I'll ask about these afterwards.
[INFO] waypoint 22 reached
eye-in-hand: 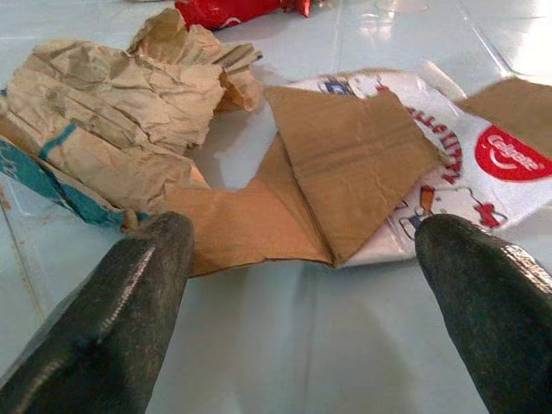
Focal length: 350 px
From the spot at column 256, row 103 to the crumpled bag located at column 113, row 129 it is 0.074 meters.
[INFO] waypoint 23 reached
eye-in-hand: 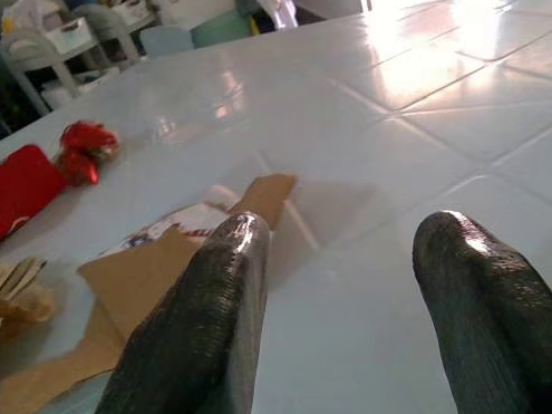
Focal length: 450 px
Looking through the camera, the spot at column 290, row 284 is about 0.211 meters away.
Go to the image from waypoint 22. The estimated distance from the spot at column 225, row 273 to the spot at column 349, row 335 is 0.044 meters.
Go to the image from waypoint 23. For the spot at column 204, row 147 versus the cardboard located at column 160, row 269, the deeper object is the spot at column 204, row 147.
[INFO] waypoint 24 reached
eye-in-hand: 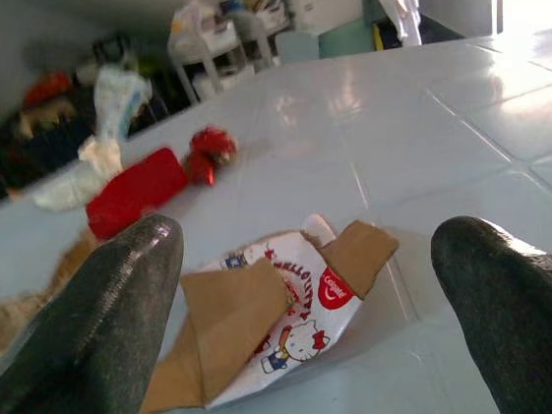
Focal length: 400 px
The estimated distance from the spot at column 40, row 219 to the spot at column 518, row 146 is 0.489 meters.
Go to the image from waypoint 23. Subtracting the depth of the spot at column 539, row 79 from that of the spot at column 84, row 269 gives -0.048 meters.
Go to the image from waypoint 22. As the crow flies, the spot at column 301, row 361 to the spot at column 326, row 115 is 0.109 meters.
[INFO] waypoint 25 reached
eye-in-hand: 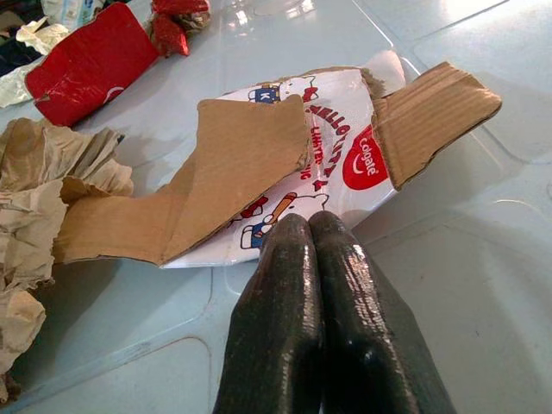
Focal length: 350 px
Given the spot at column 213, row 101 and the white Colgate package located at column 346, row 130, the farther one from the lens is the spot at column 213, row 101.
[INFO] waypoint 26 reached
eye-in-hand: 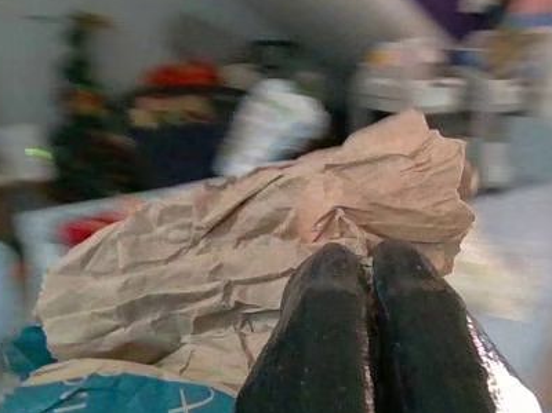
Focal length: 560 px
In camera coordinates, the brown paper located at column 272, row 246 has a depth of 0.128 meters.
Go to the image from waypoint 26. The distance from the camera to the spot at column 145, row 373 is 0.117 meters.
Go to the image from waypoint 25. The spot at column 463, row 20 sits 0.168 meters from the camera.
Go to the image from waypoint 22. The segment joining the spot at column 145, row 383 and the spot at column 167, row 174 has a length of 0.085 meters.
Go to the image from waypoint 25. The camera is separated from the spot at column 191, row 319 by 0.116 meters.
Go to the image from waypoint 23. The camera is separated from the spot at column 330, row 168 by 0.293 meters.
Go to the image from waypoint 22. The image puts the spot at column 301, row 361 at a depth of 0.099 meters.
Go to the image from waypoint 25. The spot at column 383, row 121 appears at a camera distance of 0.130 meters.
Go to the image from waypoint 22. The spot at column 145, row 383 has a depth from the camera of 0.067 meters.
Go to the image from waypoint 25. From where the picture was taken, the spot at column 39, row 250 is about 0.140 meters away.
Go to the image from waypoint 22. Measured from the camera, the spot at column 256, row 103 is 0.191 meters away.
